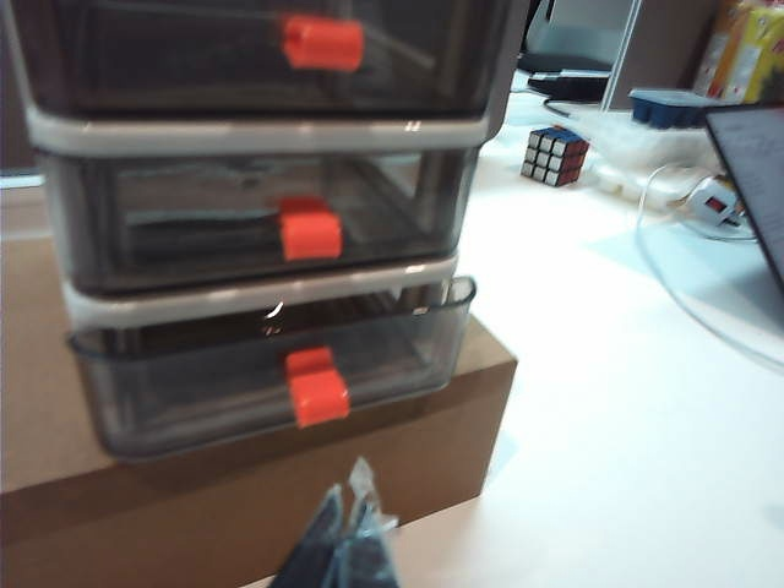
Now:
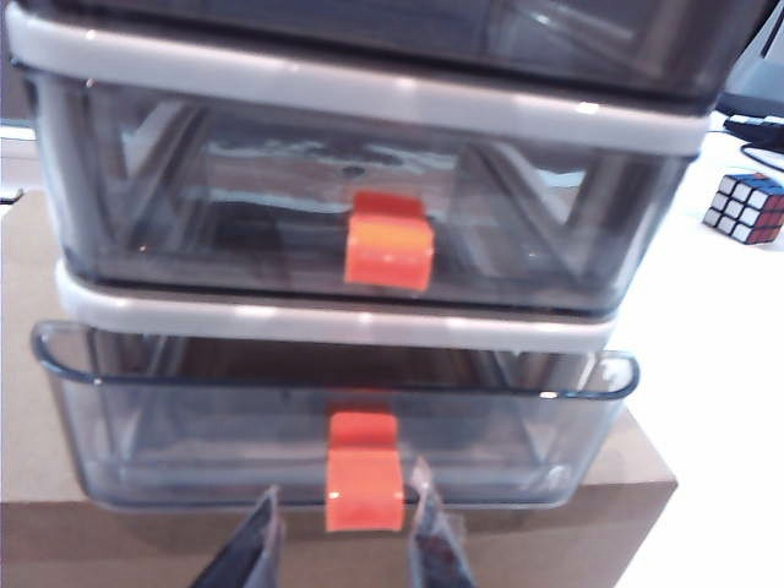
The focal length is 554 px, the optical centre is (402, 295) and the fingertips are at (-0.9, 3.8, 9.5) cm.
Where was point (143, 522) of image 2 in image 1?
[155, 470]
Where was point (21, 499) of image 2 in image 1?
[59, 476]
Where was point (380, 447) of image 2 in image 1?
[323, 369]
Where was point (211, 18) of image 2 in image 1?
[167, 107]
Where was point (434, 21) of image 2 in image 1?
[300, 85]
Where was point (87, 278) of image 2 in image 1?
[95, 295]
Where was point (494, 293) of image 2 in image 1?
[377, 252]
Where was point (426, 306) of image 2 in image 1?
[336, 269]
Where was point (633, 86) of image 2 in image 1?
[438, 108]
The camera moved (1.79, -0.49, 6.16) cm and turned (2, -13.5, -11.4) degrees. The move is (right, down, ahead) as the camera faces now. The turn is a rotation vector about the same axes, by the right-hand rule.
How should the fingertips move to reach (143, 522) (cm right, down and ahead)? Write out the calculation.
Same point in image 1: (155, 470)
Lens distortion: small
Corrected for the turn = (155, 470) rotated by (-2, 13.5, 11.4) degrees = (268, 440)
Parallax in x = 268 - 143 = 125 px
Pixels from centre = 268 - 402 = -134 px
Depth = (focal length × move right - pixels from centre × move ahead) / parallax = (554 × 1.79 - (-134) × 6.16) / 125 = (991.66 - (-825.44)) / 125 = 1817.1 / 125 = 14.5 cm
Right of the camera = (x - centre x) × depth / focal length = (143 - 402) × 14.5 / 554 = -6.8 cm
Down from the camera = (y - centre y) × depth / focal length = (522 - 295) × 14.5 / 554 = 5.9 cm
From the fingertips = (right, down, depth) - fingertips = (-6.8, 5.9, 14.5) - (-0.9, 3.8, 9.5) = (-5.9, 2.1, 5.0) cm
Between the fingers? no
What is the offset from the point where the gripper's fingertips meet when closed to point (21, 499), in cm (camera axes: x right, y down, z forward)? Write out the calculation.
Same point in image 1: (59, 476)
Lens distortion: small
Corrected for the turn = (59, 476) rotated by (-2, 13.5, 11.4) degrees = (190, 424)
Parallax in x = 190 - 21 = 169 px
Pixels from centre = 190 - 402 = -212 px
Depth = (focal length × move right - pixels from centre × move ahead) / parallax = (554 × 1.79 - (-212) × 6.16) / 169 = (991.66 - (-1305.92)) / 169 = 2297.58 / 169 = 13.6 cm
Right of the camera = (x - centre x) × depth / focal length = (21 - 402) × 13.6 / 554 = -9.4 cm
Down from the camera = (y - centre y) × depth / focal length = (499 - 295) × 13.6 / 554 = 5.0 cm
From the fingertips = (right, down, depth) - fingertips = (-9.4, 5.0, 13.6) - (-0.9, 3.8, 9.5) = (-8.5, 1.2, 4.1) cm
Between the fingers? no
